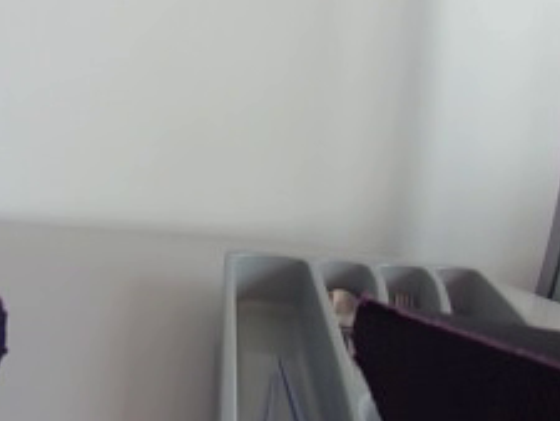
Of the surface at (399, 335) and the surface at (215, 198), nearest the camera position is the surface at (399, 335).
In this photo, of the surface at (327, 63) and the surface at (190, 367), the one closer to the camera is the surface at (190, 367).
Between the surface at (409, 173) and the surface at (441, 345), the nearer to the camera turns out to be the surface at (441, 345).
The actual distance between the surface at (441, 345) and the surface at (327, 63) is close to 75 cm.
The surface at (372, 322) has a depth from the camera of 11 cm.
